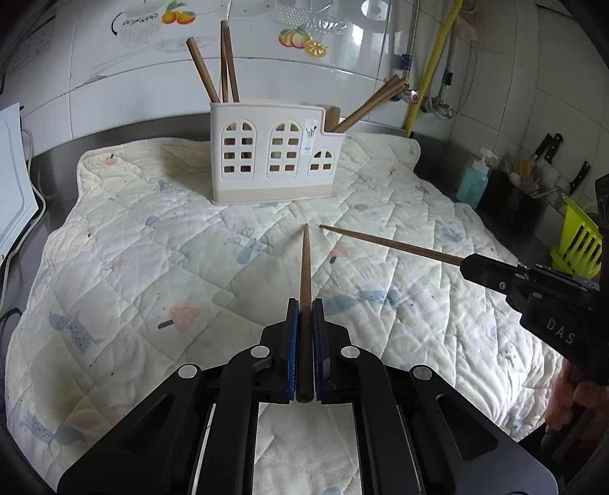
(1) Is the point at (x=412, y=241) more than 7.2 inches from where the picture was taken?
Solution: Yes
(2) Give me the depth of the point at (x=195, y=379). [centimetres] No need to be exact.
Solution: Depth: 6 centimetres.
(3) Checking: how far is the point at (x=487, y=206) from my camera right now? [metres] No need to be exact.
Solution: Approximately 0.50 metres.
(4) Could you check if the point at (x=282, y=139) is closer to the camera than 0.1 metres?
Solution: No
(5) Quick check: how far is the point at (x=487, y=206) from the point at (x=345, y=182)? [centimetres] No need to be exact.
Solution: approx 43 centimetres
